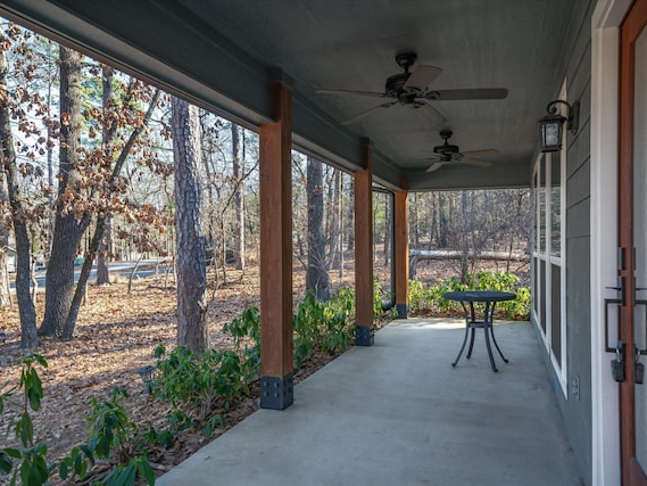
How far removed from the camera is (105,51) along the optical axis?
2125 mm

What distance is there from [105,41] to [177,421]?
2.31 m

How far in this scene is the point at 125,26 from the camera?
2.07 metres

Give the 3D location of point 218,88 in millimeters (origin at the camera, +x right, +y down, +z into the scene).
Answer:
(-628, -930, 2787)

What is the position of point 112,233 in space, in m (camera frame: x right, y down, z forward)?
(-4.36, -0.19, 9.61)

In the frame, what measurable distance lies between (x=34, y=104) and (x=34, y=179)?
107cm

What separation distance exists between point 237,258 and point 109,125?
20.3ft

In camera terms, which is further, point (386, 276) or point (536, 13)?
point (386, 276)

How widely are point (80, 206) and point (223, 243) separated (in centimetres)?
279

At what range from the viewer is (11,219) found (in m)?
6.16

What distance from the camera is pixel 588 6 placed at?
2.17m

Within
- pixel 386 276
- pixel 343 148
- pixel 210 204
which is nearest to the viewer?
pixel 343 148

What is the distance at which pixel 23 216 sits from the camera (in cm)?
608

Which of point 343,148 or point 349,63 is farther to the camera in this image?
point 343,148

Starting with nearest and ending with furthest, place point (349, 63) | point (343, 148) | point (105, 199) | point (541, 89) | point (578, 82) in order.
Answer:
1. point (578, 82)
2. point (349, 63)
3. point (541, 89)
4. point (343, 148)
5. point (105, 199)

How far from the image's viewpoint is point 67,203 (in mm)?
5966

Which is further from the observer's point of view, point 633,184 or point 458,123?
point 458,123

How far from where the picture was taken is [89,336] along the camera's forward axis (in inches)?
301

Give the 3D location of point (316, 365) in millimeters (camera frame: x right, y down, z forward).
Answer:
(-71, 1311, 4924)

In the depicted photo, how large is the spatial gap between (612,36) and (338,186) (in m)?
8.10

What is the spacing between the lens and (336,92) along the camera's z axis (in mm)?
3034

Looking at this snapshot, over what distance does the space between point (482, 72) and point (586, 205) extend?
1.72 m

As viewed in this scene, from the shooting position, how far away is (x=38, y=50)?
7039 mm
